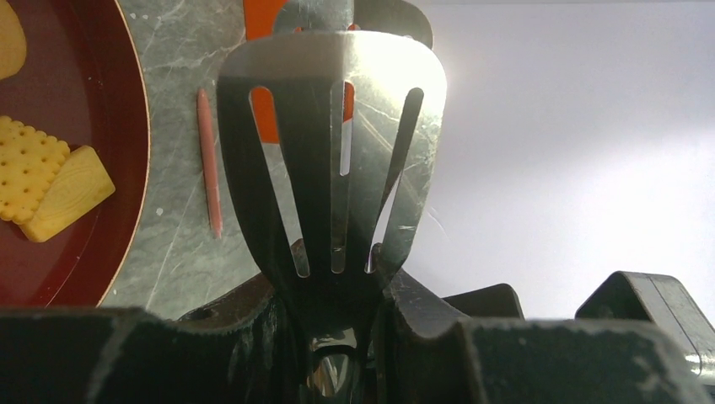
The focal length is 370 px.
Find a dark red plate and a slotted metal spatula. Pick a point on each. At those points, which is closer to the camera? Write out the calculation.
Dark red plate: at (75, 96), depth ≈ 21.8 cm
Slotted metal spatula: at (329, 273), depth ≈ 9.4 cm
Depths: 9.4 < 21.8
Closer to the camera: slotted metal spatula
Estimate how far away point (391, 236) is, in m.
0.10
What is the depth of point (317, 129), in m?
0.08
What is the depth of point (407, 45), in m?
0.07
